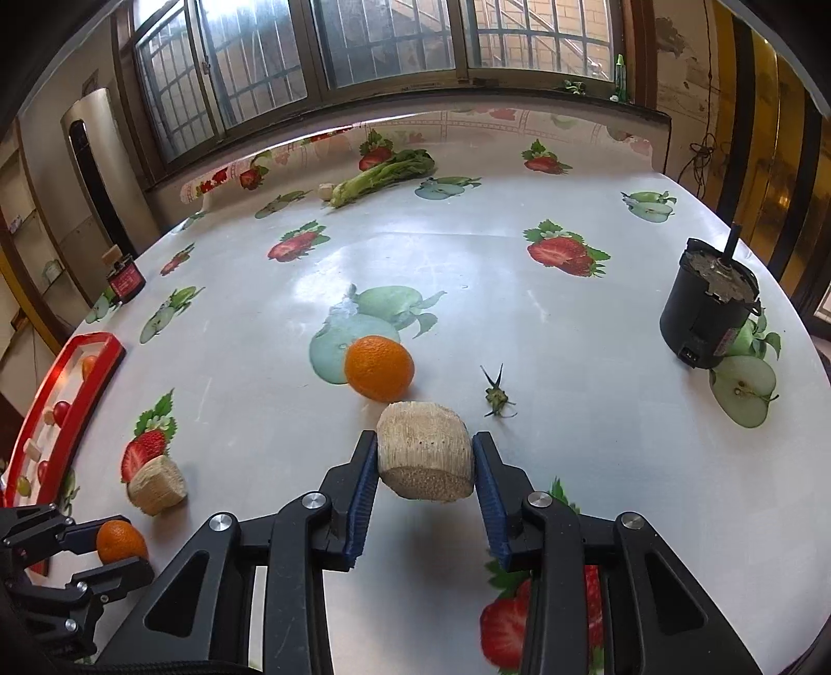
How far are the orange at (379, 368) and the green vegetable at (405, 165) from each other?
~35.2 cm
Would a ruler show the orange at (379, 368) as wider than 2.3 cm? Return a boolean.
true
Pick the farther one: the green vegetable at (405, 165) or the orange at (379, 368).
the green vegetable
